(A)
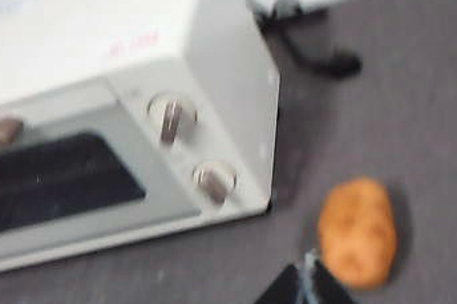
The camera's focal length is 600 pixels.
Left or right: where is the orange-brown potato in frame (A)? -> Right
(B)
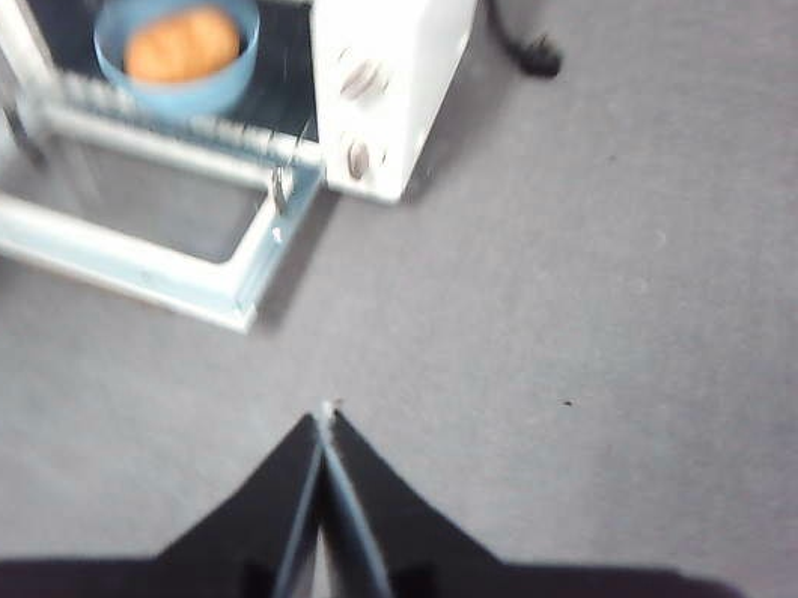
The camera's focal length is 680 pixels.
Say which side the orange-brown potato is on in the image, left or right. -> Left
